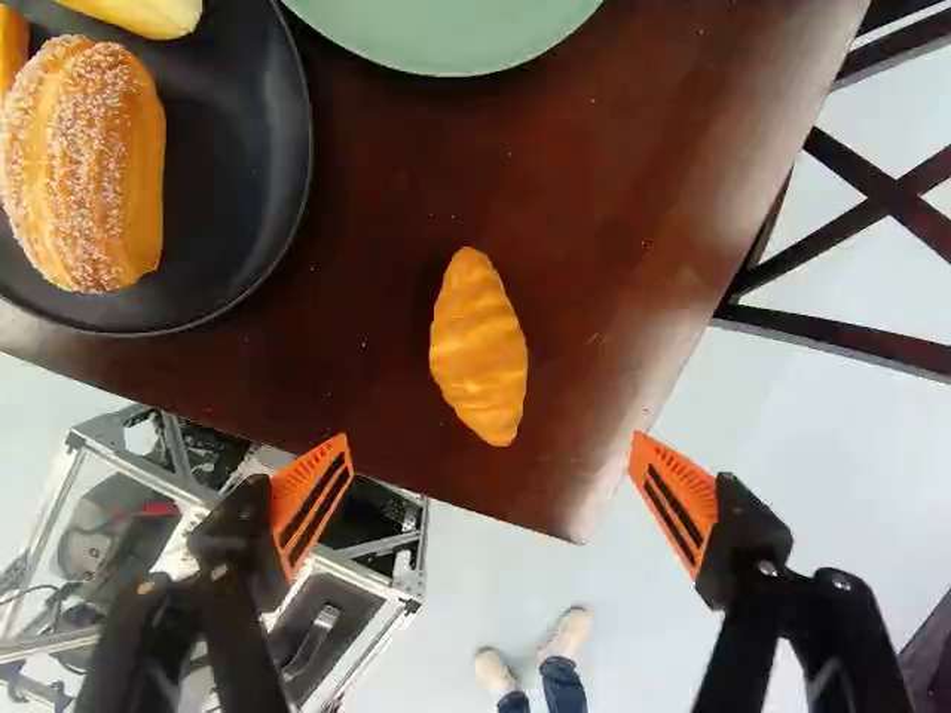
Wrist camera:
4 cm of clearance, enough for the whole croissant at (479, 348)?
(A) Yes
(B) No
(B)

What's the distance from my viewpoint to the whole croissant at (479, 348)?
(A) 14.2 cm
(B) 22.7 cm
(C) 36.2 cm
(B)

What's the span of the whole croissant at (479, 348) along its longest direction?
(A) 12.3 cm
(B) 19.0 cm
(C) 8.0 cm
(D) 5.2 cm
(A)

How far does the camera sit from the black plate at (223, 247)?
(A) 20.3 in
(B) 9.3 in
(B)

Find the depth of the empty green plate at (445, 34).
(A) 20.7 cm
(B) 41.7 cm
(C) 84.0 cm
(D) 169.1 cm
(A)

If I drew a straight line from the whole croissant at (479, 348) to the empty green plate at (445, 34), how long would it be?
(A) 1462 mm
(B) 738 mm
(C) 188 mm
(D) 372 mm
(C)

